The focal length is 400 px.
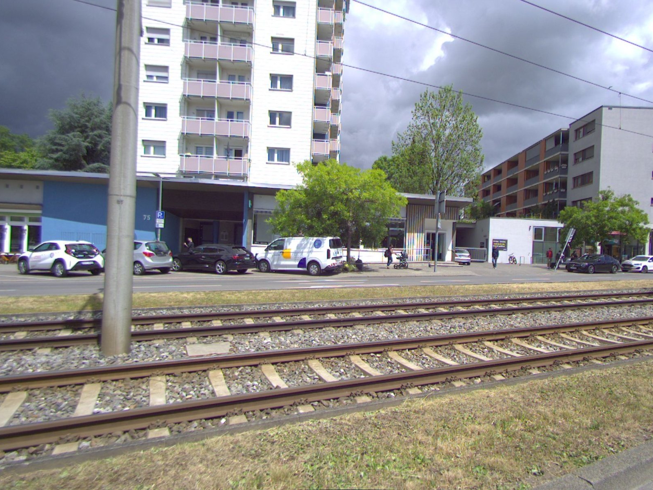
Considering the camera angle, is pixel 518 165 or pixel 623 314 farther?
pixel 518 165

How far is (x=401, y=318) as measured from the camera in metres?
8.80

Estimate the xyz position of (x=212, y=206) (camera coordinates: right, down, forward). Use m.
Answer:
(-7.85, -2.54, 28.44)

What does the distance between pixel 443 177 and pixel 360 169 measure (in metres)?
28.2

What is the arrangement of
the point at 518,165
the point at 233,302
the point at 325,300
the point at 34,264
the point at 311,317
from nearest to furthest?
1. the point at 311,317
2. the point at 233,302
3. the point at 325,300
4. the point at 34,264
5. the point at 518,165

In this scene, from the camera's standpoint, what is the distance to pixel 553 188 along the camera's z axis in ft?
160

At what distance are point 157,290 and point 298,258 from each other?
10333mm

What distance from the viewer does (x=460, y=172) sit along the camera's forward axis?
4270 centimetres

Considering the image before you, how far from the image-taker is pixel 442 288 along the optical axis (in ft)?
44.3

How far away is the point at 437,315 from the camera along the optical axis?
922 cm

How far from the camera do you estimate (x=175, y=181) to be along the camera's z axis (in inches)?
1072

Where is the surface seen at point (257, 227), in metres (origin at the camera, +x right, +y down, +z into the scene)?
(-4.84, -1.17, 29.00)

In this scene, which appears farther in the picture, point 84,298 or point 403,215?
point 403,215

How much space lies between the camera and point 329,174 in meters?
19.7

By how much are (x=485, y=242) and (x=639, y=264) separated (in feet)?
52.9

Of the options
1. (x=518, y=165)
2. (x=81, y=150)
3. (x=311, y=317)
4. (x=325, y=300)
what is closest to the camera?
(x=311, y=317)

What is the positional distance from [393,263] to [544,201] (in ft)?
120

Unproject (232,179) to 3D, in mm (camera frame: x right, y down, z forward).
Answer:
(-6144, -4141, 26879)

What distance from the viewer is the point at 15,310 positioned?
8.36 m

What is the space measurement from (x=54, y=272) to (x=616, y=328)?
20822 mm

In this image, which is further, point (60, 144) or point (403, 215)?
point (60, 144)

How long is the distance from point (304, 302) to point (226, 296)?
2002mm

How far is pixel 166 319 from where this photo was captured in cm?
848
